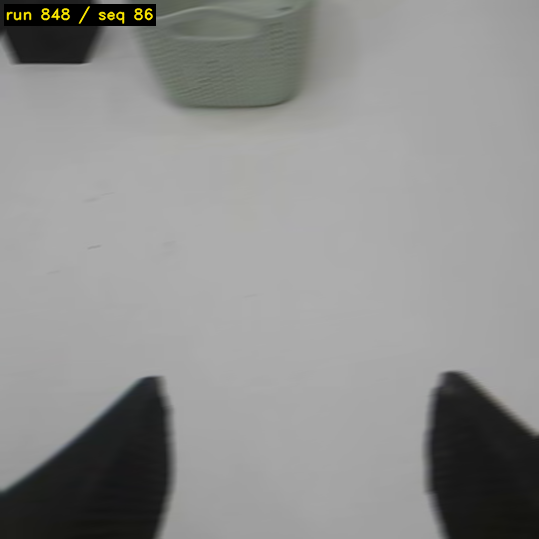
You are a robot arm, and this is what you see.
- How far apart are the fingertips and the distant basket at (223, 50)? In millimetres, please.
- approximately 408 mm
